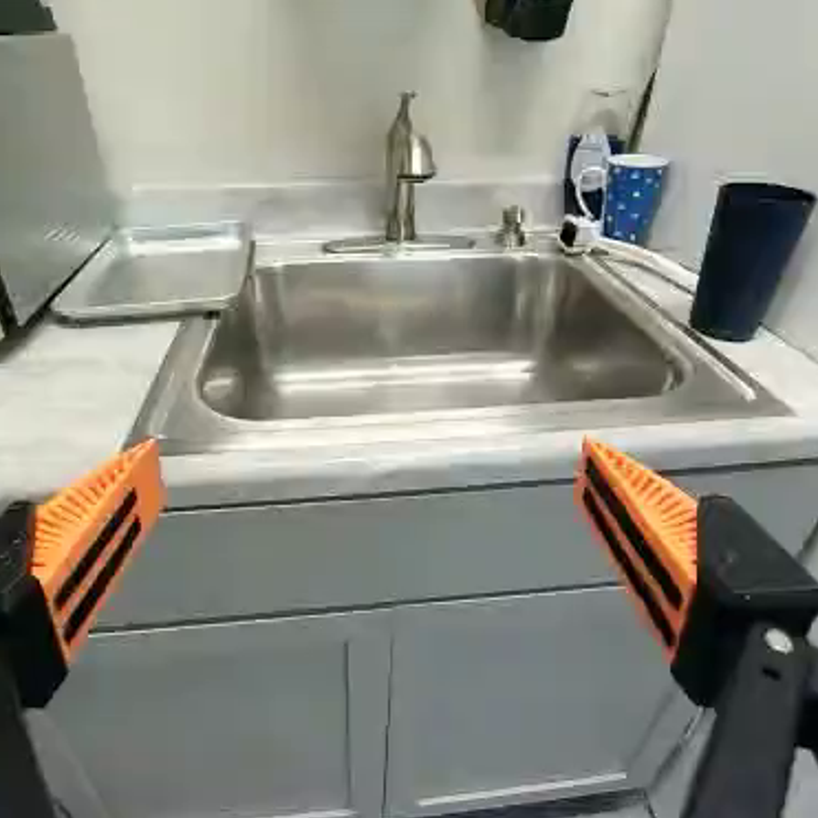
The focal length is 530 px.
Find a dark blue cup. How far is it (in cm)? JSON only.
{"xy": [752, 256], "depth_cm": 57.1}
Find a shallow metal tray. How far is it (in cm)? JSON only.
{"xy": [157, 274], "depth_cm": 78.9}
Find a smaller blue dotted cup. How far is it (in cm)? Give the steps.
Location: (633, 197)
Edges: (628, 241), (639, 155)
Size in the image = √((639 − 628)² + (241 − 155)²) = 87 px
Physical size ≈ 13.1 cm
Depth = focal length × physical size / size in the image = 530 × 13.1 / 87 = 79.8 cm
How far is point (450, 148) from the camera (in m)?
0.937
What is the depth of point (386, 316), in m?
0.890
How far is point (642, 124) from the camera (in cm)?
88.5
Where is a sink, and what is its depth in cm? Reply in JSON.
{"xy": [433, 338], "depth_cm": 91.3}
